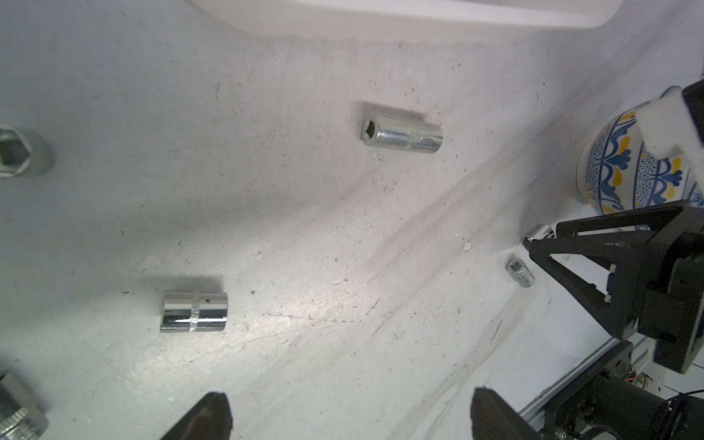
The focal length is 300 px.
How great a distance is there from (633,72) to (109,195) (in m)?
0.458

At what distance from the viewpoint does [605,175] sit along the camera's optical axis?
0.265 meters

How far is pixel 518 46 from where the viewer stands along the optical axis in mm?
229

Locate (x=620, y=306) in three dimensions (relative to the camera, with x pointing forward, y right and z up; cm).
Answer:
(18.8, 16.1, -4.9)

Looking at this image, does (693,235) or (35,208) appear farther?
(693,235)

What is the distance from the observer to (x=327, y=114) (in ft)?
0.521

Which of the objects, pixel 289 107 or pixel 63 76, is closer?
pixel 63 76

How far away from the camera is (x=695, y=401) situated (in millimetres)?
322

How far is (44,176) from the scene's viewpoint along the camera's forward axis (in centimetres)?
10.4

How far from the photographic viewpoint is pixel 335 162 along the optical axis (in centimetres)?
16.6

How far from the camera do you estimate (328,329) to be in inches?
7.12

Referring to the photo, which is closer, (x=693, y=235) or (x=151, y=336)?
(x=151, y=336)

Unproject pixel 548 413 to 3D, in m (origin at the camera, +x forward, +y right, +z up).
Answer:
(0.350, 0.224, -0.208)

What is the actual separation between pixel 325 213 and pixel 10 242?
0.127 meters

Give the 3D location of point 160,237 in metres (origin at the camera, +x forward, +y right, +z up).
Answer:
(0.126, -0.083, -0.007)

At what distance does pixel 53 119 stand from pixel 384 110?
147 millimetres

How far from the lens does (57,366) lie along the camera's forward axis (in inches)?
4.49

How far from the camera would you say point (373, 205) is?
0.183 m

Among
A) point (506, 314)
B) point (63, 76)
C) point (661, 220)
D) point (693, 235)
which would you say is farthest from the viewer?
point (506, 314)

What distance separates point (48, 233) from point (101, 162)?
31mm

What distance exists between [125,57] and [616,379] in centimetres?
55.3

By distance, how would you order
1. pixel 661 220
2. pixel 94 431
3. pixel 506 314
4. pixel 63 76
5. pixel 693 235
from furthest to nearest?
pixel 506 314 → pixel 661 220 → pixel 693 235 → pixel 94 431 → pixel 63 76

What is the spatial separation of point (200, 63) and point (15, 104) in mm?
62
